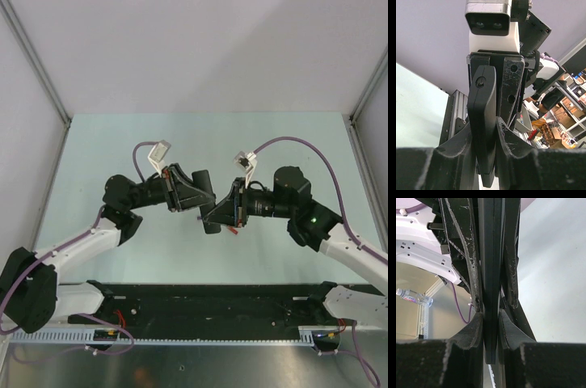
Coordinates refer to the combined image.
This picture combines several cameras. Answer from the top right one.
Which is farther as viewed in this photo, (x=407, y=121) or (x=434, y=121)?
(x=434, y=121)

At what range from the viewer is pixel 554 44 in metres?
0.744

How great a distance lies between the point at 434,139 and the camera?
0.499 m

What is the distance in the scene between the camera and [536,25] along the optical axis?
0.214 metres

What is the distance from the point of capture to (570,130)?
349.2cm

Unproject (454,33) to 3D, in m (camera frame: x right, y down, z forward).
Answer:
(-0.154, -0.261, 0.653)

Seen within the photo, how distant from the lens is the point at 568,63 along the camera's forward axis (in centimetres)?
89.5

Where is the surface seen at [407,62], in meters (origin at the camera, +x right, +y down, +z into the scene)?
(-0.383, -0.147, 0.696)

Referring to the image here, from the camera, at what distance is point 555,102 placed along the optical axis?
160.8 centimetres

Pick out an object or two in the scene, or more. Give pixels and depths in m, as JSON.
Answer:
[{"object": "remote control", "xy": [482, 111], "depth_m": 0.078}]

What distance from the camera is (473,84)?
83mm

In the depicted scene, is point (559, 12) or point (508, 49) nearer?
point (508, 49)

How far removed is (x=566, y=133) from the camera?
332.0 cm

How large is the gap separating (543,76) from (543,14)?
35.5 centimetres

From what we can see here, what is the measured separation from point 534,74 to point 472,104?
0.796 ft

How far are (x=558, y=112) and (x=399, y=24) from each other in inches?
151.17

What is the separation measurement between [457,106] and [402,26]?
398 mm

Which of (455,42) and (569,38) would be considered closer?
(455,42)
